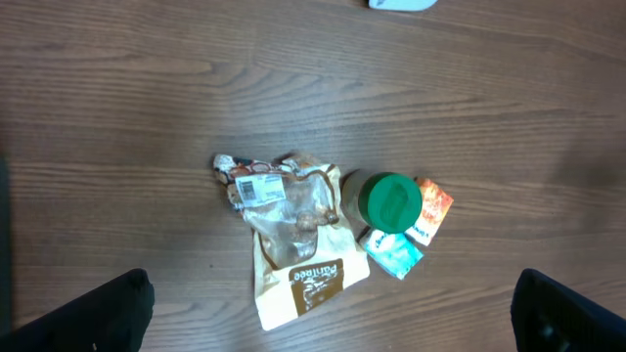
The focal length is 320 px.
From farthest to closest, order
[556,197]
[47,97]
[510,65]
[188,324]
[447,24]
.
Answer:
[556,197] → [510,65] → [447,24] → [188,324] → [47,97]

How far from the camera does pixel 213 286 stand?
386mm

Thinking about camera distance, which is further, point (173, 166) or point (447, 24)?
point (447, 24)

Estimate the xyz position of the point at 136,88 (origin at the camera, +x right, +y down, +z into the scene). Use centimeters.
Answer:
(-19.5, -9.7, 34.7)

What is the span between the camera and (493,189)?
0.473m

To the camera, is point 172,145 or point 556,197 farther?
point 556,197

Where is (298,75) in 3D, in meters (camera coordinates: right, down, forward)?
(-0.019, -0.124, 0.388)

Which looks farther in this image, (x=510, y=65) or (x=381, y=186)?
(x=510, y=65)

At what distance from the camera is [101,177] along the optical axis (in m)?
0.346

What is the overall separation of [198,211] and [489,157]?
0.412m

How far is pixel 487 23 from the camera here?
44.6cm

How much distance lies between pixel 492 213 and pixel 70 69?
1.870 feet

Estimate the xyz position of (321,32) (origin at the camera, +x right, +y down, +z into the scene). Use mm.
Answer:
(9, -178, 391)

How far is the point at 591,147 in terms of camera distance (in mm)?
513

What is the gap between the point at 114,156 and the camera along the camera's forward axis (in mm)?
347

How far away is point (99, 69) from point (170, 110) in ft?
0.266

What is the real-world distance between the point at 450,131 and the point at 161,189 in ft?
1.259

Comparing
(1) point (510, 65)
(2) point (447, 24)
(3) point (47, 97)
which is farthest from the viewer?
(1) point (510, 65)

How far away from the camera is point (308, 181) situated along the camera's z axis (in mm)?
365

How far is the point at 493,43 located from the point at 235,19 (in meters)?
0.359

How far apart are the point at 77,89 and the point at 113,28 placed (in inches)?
2.96

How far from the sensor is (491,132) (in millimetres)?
464

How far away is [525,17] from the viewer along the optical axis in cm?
46.1
